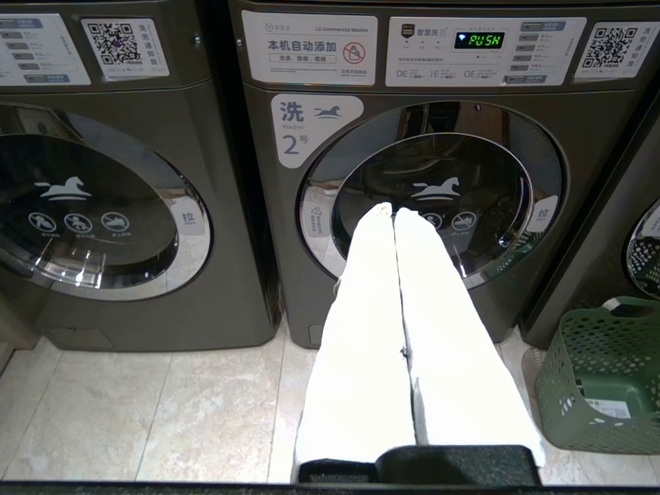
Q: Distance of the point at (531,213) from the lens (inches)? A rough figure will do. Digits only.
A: 37
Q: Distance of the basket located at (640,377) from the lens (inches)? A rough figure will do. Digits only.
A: 49
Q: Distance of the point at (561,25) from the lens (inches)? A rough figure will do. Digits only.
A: 25
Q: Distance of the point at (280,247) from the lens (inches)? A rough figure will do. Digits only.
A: 41
